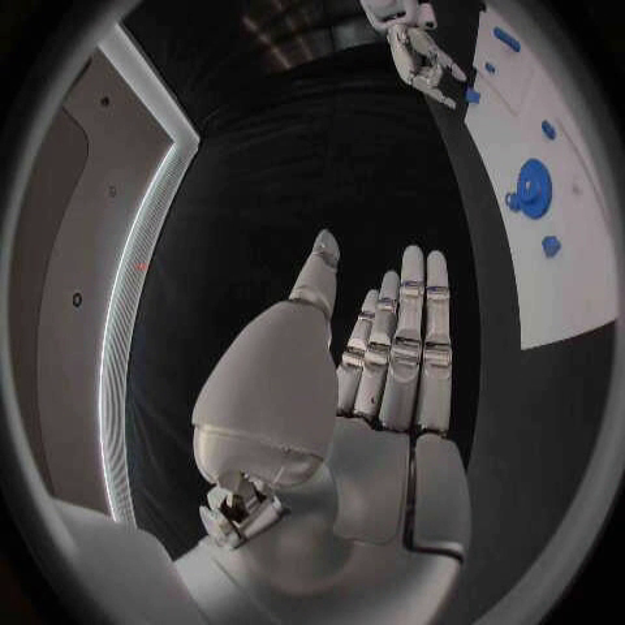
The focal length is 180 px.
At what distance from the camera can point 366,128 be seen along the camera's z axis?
72.3 centimetres

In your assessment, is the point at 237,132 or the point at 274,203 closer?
the point at 274,203

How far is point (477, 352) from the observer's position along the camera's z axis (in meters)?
0.394

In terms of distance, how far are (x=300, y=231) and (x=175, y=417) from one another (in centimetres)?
89.4

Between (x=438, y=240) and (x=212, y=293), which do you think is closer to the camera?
(x=438, y=240)

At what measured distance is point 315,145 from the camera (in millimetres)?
771

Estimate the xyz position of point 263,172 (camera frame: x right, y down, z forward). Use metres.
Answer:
(-0.279, -0.601, 0.817)

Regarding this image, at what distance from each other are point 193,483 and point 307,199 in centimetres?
110.2

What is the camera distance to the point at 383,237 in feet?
1.881

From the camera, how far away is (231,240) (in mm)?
758

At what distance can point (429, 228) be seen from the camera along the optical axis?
1.754ft

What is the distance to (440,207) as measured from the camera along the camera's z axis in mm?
534

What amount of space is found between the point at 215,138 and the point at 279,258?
1.390 m

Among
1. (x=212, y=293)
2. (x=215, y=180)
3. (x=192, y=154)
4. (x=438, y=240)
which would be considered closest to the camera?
(x=438, y=240)

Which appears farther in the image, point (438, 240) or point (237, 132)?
point (237, 132)

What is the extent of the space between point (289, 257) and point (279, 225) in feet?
0.465

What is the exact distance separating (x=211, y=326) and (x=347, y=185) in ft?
2.415

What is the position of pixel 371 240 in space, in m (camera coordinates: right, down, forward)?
(0.191, -0.203, 0.582)

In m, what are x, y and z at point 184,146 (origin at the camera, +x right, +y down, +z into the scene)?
(-1.271, -1.290, 1.142)

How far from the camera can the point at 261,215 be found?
74.3 centimetres

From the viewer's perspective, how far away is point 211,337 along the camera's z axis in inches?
26.45

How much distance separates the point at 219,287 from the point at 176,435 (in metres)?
0.615

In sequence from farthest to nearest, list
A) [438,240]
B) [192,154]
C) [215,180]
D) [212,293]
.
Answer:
1. [192,154]
2. [215,180]
3. [212,293]
4. [438,240]
